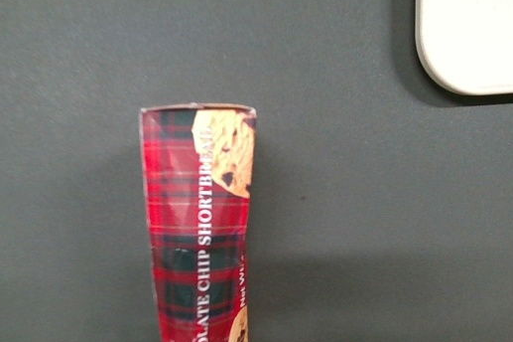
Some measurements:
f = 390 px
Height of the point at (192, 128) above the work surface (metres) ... 0.094
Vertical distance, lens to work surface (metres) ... 0.216
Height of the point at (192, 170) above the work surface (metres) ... 0.095
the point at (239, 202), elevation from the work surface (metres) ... 0.089
